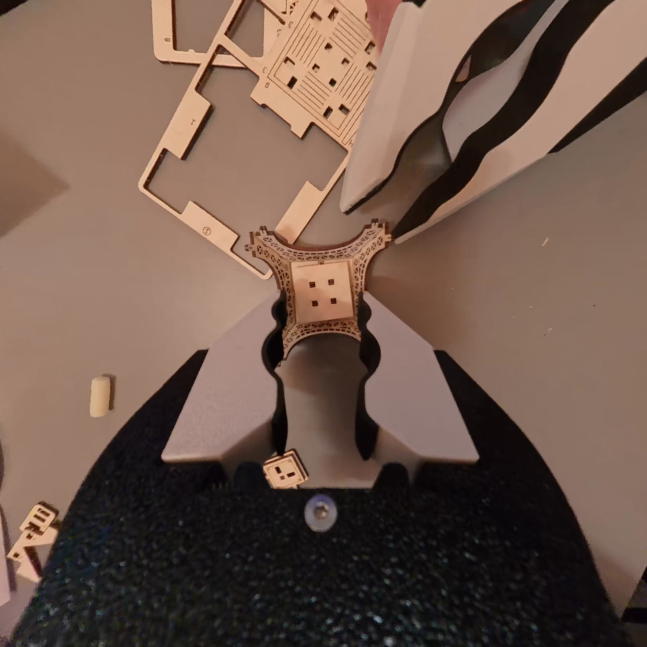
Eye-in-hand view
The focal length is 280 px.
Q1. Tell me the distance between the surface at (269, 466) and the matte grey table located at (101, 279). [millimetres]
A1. ~164 millimeters

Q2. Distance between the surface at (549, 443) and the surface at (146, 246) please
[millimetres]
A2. ~296 millimeters

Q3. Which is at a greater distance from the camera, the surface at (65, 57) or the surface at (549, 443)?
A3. The surface at (549, 443)

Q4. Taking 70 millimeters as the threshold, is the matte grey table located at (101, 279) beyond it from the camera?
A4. Yes

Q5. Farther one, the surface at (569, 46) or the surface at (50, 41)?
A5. The surface at (50, 41)

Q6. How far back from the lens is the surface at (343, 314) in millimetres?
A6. ~156 millimeters

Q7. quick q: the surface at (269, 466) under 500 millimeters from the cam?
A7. Yes

